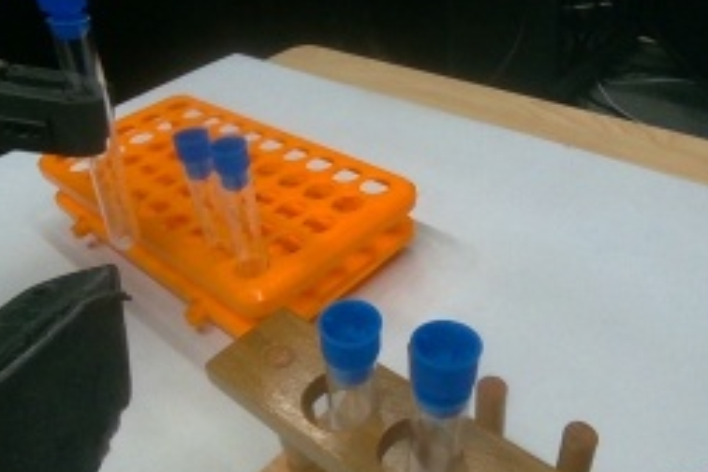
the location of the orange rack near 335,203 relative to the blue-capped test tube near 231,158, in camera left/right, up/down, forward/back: 39 mm to the right, 11 mm down and 85 mm forward
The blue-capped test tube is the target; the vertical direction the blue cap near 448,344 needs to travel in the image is up.
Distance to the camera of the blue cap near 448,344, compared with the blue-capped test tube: closer.
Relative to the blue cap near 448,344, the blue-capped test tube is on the left in the image.
